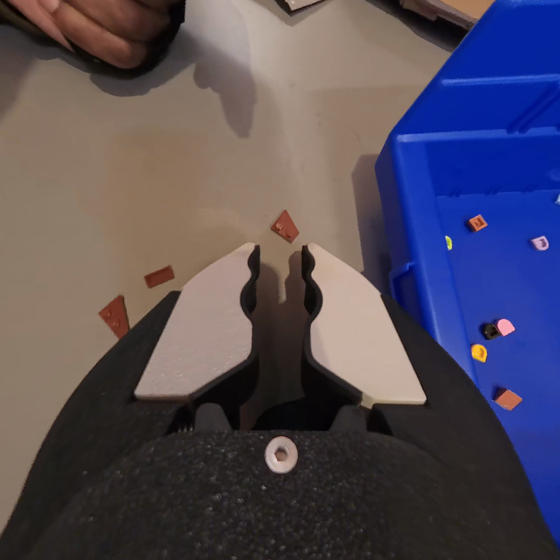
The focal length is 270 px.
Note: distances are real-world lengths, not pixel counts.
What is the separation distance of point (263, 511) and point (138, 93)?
24.2 cm

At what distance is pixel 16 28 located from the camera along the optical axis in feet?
0.650

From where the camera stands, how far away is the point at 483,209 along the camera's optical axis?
0.546ft

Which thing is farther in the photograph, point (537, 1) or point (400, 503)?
point (537, 1)

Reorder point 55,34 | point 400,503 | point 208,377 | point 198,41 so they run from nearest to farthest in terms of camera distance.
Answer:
point 400,503 → point 208,377 → point 55,34 → point 198,41

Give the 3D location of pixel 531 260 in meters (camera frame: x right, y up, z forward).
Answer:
(0.149, 0.012, 0.160)

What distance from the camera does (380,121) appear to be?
18.2 cm

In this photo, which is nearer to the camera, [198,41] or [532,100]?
[532,100]

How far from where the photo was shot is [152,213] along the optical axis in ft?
0.560

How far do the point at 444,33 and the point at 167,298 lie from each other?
27.3 cm

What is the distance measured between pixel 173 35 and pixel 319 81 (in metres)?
0.108

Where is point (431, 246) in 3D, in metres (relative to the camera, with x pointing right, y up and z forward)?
(0.064, 0.015, 0.113)

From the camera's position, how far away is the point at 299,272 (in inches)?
6.44

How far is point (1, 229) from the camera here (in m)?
0.169

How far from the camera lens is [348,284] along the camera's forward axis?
99mm

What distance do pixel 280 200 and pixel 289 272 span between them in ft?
0.157

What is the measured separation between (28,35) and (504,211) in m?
0.360

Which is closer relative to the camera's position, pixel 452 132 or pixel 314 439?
pixel 314 439

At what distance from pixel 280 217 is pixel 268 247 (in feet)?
0.068

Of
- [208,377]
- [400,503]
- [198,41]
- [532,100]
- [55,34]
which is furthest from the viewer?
[198,41]

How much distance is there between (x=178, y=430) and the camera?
63 millimetres

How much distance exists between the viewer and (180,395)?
65 millimetres

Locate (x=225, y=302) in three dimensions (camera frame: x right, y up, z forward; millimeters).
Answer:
(-18, -7, 91)
